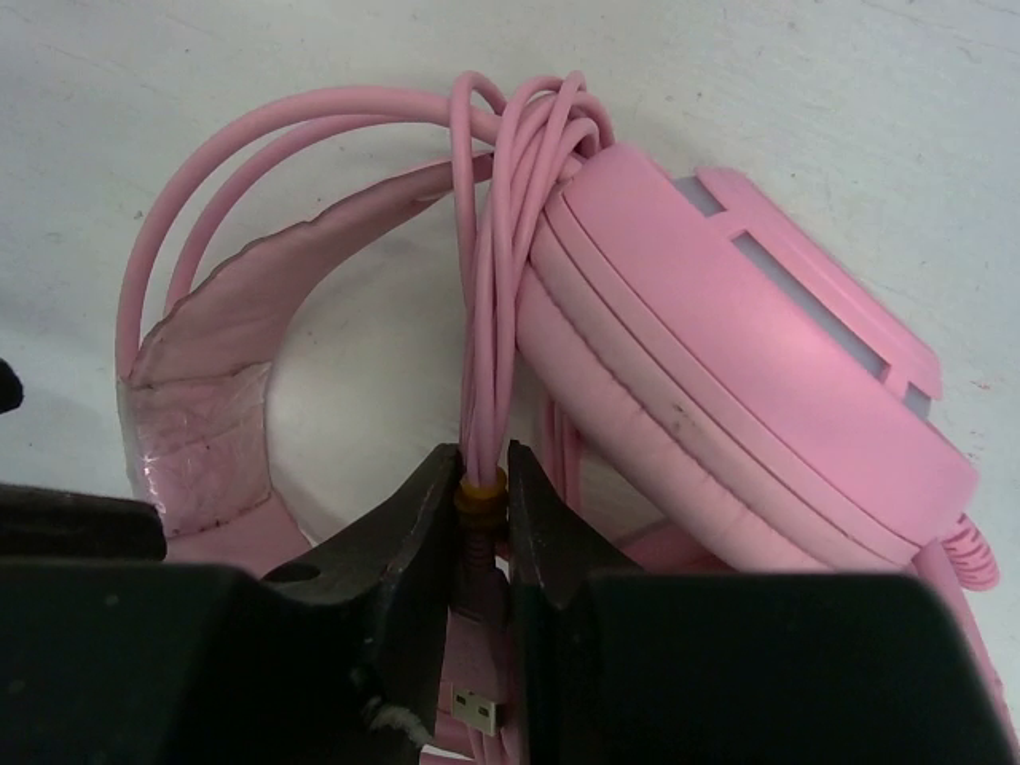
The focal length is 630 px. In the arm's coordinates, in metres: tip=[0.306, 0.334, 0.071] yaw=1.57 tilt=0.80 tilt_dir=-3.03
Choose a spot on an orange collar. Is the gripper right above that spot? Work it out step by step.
Orange collar: pixel (482, 496)
Going straight down, the gripper lands at: (484, 461)
Gap right in the image ≈ 0.004 m
Gap up in the image ≈ -0.002 m
Image right, in the arm's axes = (cos(yaw), sin(yaw)) = (cos(1.57), sin(1.57)) = (0.001, 1.000)
Image up, in the arm's axes = (-sin(yaw), cos(yaw)) = (-1.000, 0.001)
Move = gap right * image right + gap up * image up = 0.004 * (0.001, 1.000) + (-0.002) * (-1.000, 0.001) = (0.002, 0.004) m
New position = tip + move = (0.306, 0.334) + (0.002, 0.004) = (0.308, 0.338) m
Length of the move = sqrt(0.002^2 + 0.004^2) = 0.004 m
Lined up (within 0.02 m)? 0.004 < 0.02, so yes
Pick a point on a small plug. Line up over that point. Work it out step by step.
Small plug: pixel (474, 706)
Going straight down, the gripper lands at: (484, 461)
Gap right in the image ≈ 0.003 m
Gap up in the image ≈ -0.046 m
Image right, in the arm's axes = (cos(yaw), sin(yaw)) = (cos(1.57), sin(1.57)) = (0.001, 1.000)
Image up, in the arm's axes = (-sin(yaw), cos(yaw)) = (-1.000, 0.001)
Move = gap right * image right + gap up * image up = 0.003 * (0.001, 1.000) + (-0.046) * (-1.000, 0.001) = (0.046, 0.003) m
New position = tip + move = (0.306, 0.334) + (0.046, 0.003) = (0.352, 0.337) m
Length of the move = sqrt(0.046^2 + 0.003^2) = 0.046 m
Lined up before the move (within 0.02 m)? 0.046 >= 0.02, so no
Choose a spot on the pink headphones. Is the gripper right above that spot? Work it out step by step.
Pink headphones: pixel (717, 367)
Going straight down, the gripper lands at: (484, 461)
Gap right in the image ≈ 0.045 m
Gap up in the image ≈ 0.026 m
Image right, in the arm's axes = (cos(yaw), sin(yaw)) = (cos(1.57), sin(1.57)) = (0.001, 1.000)
Image up, in the arm's axes = (-sin(yaw), cos(yaw)) = (-1.000, 0.001)
Move = gap right * image right + gap up * image up = 0.045 * (0.001, 1.000) + 0.026 * (-1.000, 0.001) = (-0.026, 0.045) m
New position = tip + move = (0.306, 0.334) + (-0.026, 0.045) = (0.280, 0.379) m
Length of the move = sqrt((-0.026)^2 + 0.045^2) = 0.052 m
Lined up (within 0.02 m)? 0.052 >= 0.02, so no
